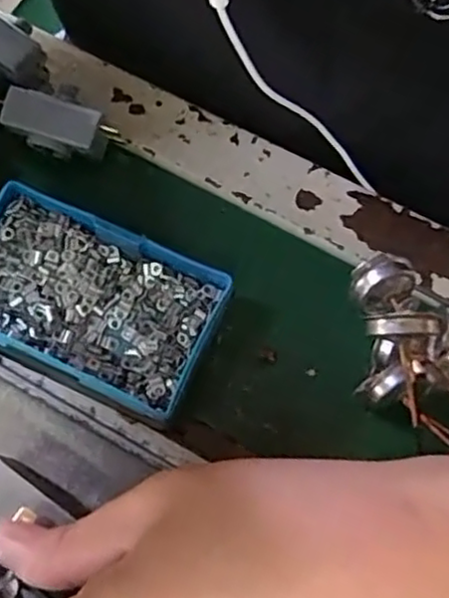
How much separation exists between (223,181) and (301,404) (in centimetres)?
11.6

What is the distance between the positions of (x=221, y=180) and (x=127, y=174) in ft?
0.171

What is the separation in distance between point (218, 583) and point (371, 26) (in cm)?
27.1

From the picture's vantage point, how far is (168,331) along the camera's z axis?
30.9cm

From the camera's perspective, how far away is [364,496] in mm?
174

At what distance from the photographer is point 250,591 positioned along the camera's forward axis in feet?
0.517

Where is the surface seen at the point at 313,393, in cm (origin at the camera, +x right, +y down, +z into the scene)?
(4.0, 4.3, 31.3)

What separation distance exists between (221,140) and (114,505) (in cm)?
20.5

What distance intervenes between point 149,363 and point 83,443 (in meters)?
0.047

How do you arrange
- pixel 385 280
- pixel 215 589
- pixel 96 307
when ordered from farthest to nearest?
1. pixel 96 307
2. pixel 385 280
3. pixel 215 589

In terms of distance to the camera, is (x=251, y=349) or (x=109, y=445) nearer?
(x=109, y=445)

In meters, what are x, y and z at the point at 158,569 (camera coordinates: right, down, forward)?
(-0.015, 0.062, 0.161)

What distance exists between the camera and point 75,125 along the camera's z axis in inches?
12.52

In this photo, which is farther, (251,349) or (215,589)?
(251,349)

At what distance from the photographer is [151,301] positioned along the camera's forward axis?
316 mm

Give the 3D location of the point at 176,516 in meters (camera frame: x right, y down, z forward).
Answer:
(-0.012, 0.055, 0.175)

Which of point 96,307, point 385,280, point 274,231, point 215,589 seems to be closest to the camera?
point 215,589

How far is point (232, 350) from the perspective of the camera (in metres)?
0.325

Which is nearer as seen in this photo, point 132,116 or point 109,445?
point 109,445

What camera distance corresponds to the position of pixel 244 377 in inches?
12.55

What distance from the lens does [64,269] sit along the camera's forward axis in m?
0.315

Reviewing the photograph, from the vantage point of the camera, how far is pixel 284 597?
0.158 metres

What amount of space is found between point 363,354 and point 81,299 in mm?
132
